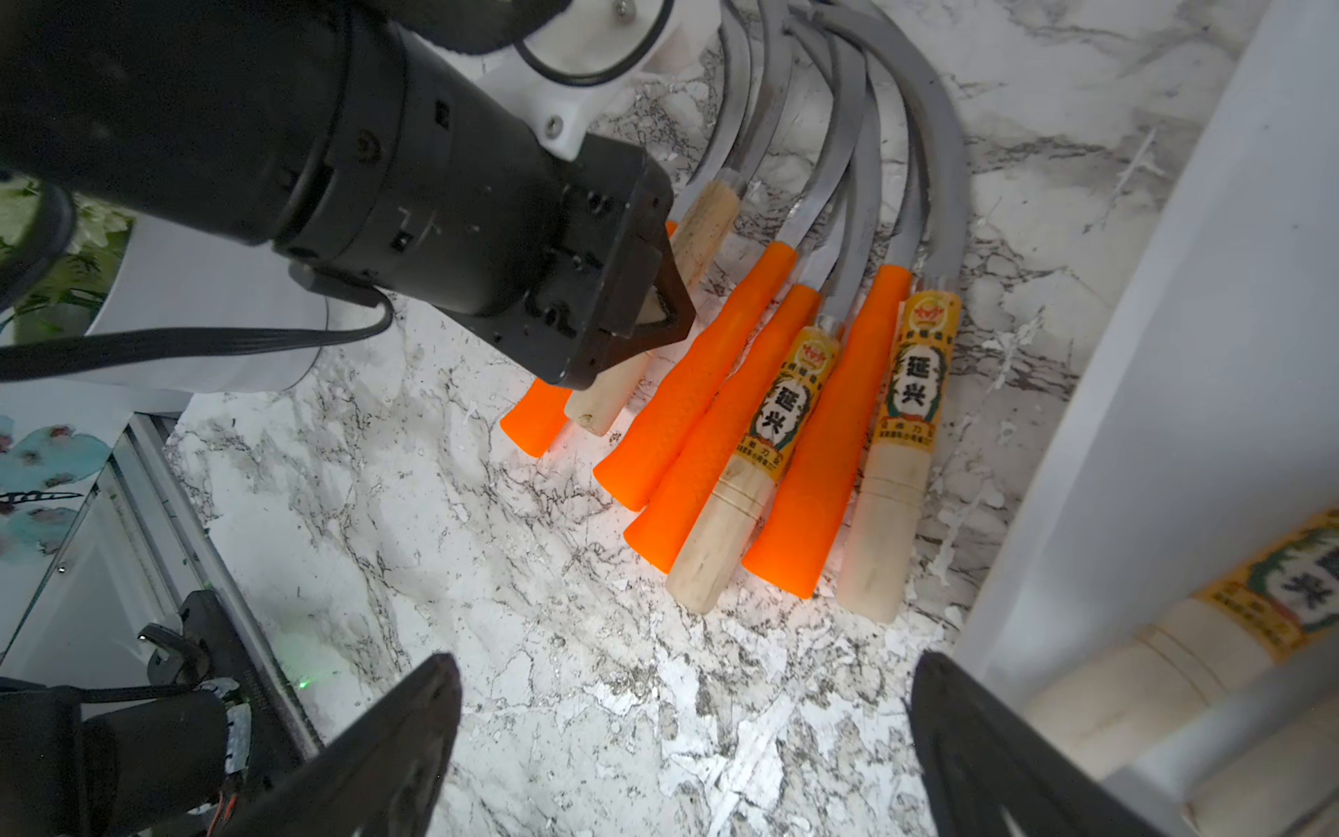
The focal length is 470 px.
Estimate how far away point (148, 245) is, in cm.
25.4
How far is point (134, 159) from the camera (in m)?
0.071
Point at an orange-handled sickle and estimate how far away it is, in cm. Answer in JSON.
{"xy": [657, 533], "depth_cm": 22.0}
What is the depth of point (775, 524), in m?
0.203
